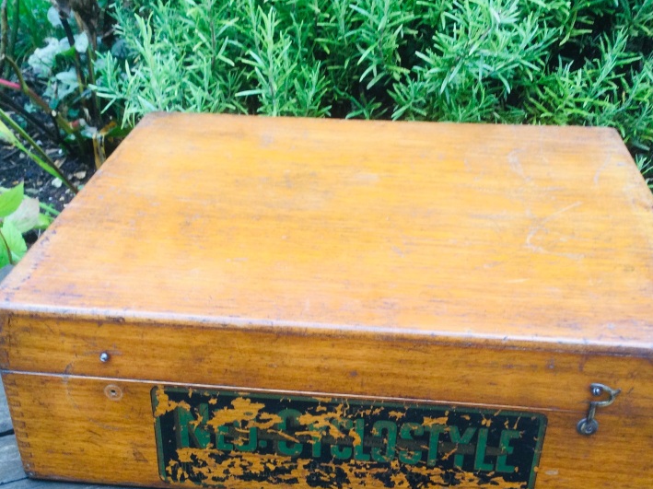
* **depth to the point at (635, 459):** 63 cm
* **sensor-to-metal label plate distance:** 64 cm
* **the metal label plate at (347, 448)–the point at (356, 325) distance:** 9 cm
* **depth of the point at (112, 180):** 74 cm
